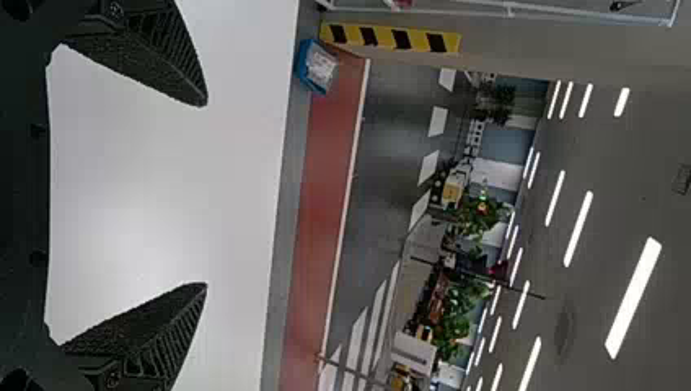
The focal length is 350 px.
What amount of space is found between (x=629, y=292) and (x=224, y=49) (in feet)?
14.15

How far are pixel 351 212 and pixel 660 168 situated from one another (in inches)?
123.53

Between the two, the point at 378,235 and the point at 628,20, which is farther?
the point at 378,235

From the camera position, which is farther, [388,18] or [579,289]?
[579,289]

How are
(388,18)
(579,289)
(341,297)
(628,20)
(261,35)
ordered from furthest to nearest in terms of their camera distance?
(579,289) > (341,297) > (388,18) > (628,20) > (261,35)

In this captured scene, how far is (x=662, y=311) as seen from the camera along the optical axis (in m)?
2.89

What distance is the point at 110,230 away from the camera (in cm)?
27.4

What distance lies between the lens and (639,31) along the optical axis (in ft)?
4.89

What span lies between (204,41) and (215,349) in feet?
1.20

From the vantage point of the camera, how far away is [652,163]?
370.9 cm

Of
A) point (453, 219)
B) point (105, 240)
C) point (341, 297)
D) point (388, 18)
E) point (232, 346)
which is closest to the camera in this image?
point (105, 240)

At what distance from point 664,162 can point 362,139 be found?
9.944 ft

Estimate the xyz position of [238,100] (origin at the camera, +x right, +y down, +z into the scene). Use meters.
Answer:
(-0.113, -0.100, 0.373)

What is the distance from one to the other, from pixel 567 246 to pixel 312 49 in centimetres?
575.2

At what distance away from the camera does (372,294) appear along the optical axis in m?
5.20

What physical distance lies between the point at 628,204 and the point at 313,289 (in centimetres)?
374.6

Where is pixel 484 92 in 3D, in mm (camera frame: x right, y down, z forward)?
(5274, -3872, 13336)

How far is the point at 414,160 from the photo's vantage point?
582.8 centimetres

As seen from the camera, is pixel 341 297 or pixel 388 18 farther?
pixel 341 297

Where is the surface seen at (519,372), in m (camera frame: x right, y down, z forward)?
(3.363, 3.463, 6.788)

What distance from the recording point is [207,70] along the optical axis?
1.057 ft

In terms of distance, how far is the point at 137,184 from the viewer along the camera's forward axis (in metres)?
0.29

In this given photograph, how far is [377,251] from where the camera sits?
4.91m
